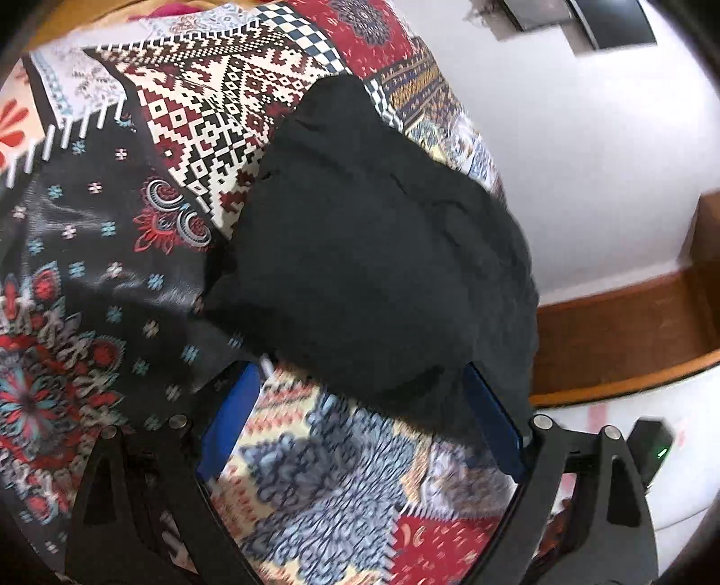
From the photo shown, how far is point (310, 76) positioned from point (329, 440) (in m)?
0.29

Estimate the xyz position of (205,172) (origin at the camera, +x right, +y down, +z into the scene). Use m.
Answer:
(-0.080, -0.061, 0.118)

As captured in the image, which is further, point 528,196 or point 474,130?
point 528,196

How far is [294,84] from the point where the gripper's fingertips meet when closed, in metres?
0.24

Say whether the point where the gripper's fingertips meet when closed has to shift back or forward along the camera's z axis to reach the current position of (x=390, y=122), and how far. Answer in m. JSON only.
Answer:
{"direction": "forward", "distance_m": 0.156}

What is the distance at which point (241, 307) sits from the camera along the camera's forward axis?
99 mm

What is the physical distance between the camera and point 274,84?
0.18 meters

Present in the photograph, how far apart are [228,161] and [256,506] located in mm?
173

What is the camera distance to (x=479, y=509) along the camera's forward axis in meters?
0.23

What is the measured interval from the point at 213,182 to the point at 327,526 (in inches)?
7.40

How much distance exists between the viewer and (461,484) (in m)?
0.23

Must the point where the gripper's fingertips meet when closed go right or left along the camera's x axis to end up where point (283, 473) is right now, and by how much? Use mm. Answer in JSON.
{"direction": "left", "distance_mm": 34}

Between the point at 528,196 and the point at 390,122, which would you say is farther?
the point at 528,196

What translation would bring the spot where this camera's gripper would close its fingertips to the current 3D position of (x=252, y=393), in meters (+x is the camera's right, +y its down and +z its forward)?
(-0.042, 0.005, -0.035)

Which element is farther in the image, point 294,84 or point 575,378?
point 575,378

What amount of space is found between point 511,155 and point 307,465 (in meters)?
1.51

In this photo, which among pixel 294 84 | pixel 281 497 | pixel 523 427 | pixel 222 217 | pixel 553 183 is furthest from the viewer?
pixel 553 183

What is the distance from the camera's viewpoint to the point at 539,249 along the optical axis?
5.213 feet

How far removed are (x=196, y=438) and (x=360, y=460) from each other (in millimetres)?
101

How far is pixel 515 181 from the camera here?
49.26 inches

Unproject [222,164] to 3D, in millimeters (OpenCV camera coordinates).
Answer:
(-76, -70, 127)

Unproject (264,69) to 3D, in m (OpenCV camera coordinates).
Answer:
(-0.085, -0.196, 0.175)

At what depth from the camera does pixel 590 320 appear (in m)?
1.53

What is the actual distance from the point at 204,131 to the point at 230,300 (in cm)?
9.8

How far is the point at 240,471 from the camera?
86 millimetres

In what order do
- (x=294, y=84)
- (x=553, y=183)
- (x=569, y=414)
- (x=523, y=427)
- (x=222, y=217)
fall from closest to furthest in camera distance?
(x=523, y=427) → (x=222, y=217) → (x=294, y=84) → (x=569, y=414) → (x=553, y=183)

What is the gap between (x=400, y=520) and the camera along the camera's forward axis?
0.15 meters
